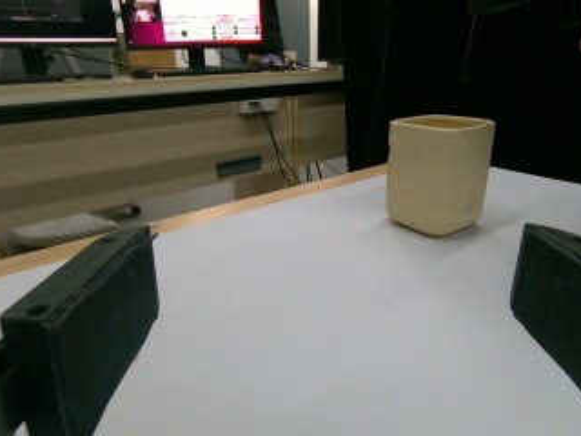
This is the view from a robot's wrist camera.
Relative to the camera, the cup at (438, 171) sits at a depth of 37.0 centimetres.
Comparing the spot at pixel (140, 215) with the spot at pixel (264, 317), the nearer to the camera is the spot at pixel (264, 317).
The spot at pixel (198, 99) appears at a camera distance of 114.9 centimetres.
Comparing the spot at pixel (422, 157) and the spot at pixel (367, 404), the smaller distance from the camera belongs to the spot at pixel (367, 404).
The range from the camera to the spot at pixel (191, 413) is 20.9 centimetres.
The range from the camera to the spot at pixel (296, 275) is 34.1 centimetres.
